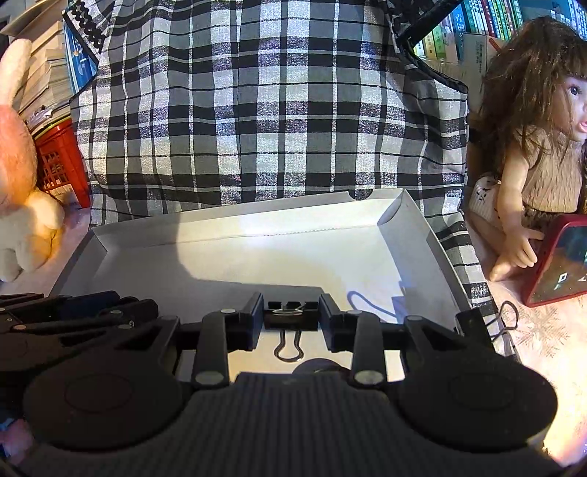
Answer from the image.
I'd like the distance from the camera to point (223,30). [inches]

7.3 inches

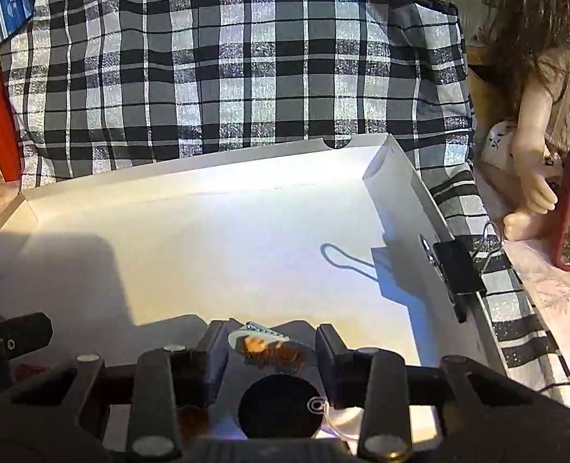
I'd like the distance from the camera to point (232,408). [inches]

6.1 inches

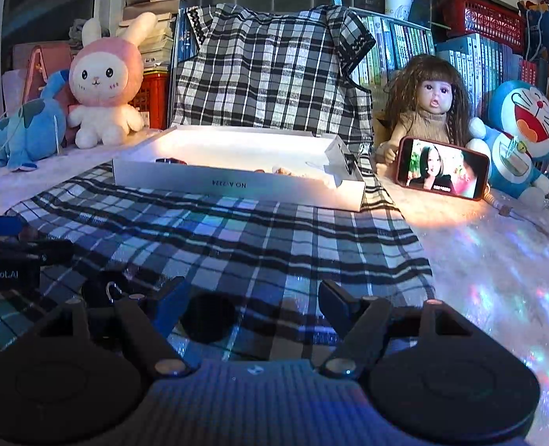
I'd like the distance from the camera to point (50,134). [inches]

16.1 inches

